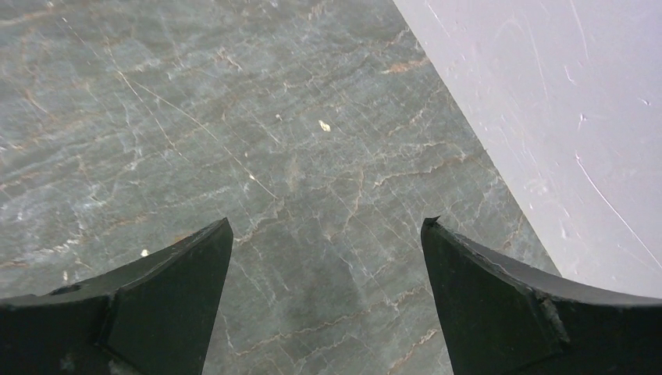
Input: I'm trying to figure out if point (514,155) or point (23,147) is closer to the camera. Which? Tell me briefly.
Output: Point (23,147), by the look of it.
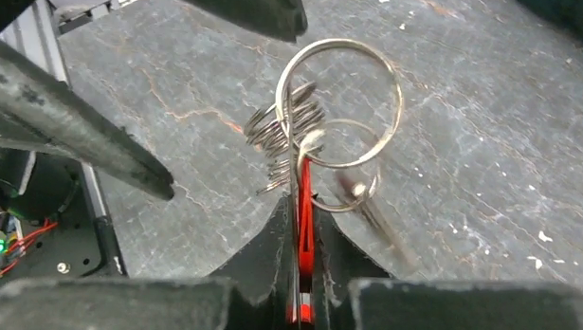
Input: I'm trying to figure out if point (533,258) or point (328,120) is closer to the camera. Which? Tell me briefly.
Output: Point (533,258), by the look of it.
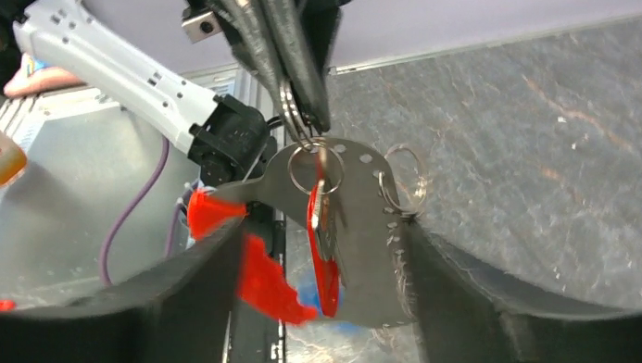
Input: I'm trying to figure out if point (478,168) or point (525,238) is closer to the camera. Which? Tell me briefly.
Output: Point (525,238), by the look of it.
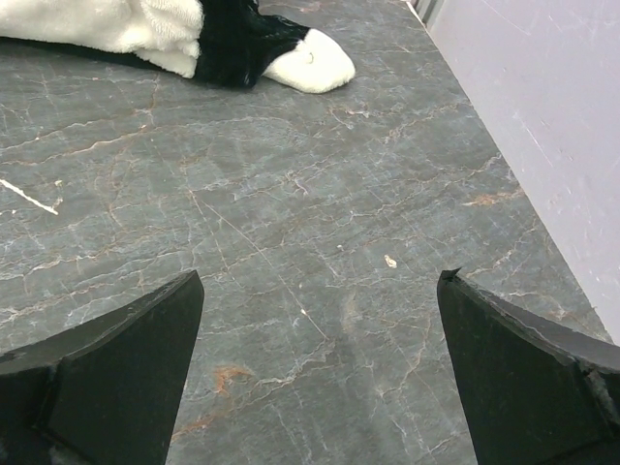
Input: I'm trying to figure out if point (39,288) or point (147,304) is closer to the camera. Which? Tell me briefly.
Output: Point (147,304), by the look of it.
